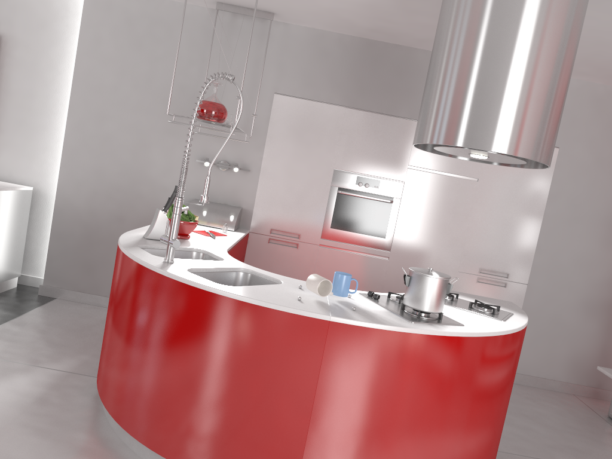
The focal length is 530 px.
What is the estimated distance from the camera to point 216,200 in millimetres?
4442

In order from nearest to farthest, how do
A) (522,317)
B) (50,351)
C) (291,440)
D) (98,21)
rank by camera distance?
(291,440) < (522,317) < (50,351) < (98,21)

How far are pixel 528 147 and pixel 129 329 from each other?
6.47ft

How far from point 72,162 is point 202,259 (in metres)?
2.05

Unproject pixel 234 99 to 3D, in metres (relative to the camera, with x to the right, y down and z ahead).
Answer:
(-0.59, -1.07, 4.36)

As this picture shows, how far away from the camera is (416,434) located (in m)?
2.22

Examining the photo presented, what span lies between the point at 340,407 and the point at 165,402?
0.77m

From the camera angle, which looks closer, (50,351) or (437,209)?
(50,351)

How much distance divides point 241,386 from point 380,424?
1.93 ft

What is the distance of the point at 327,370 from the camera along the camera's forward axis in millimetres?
2103

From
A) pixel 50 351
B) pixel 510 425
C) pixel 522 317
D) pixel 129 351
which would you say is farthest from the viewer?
pixel 510 425

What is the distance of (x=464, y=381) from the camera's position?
230cm

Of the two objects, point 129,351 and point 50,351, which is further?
point 50,351

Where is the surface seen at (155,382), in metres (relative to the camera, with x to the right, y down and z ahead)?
(-0.66, 0.67, 2.33)

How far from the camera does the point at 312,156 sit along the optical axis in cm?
440

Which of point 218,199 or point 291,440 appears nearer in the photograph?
point 291,440

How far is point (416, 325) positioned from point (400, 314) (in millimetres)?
131

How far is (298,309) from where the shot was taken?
2.09 meters

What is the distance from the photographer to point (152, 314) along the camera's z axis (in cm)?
235

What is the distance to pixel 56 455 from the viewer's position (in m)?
2.32

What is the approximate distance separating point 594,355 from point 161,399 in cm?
385

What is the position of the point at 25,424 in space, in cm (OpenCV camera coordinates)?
(-133, 93, 252)

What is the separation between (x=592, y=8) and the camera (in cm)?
291
